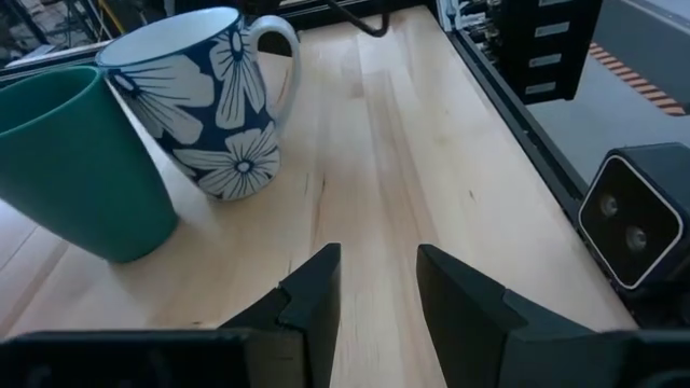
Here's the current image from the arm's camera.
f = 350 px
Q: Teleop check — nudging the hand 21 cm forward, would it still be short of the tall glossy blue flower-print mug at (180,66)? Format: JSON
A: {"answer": false}
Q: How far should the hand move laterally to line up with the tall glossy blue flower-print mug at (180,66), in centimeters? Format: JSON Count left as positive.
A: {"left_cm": 9.5}
